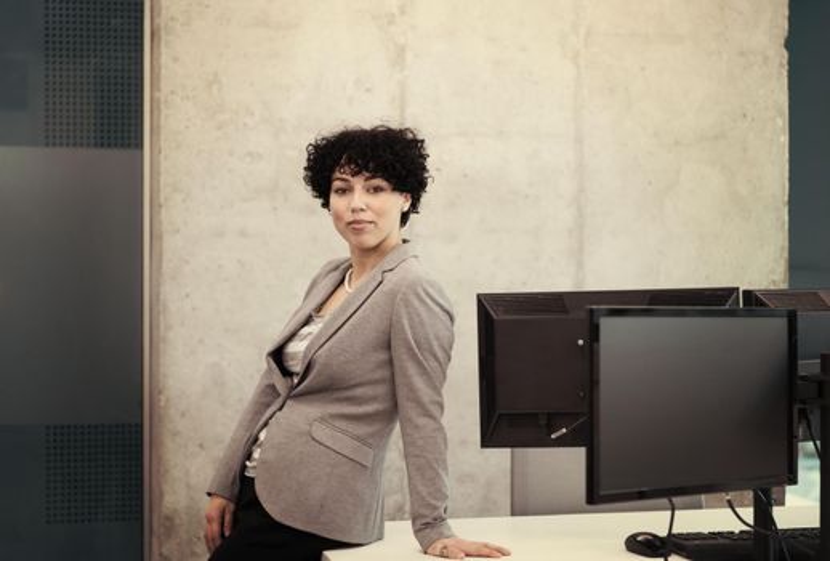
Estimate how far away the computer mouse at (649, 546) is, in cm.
226.4
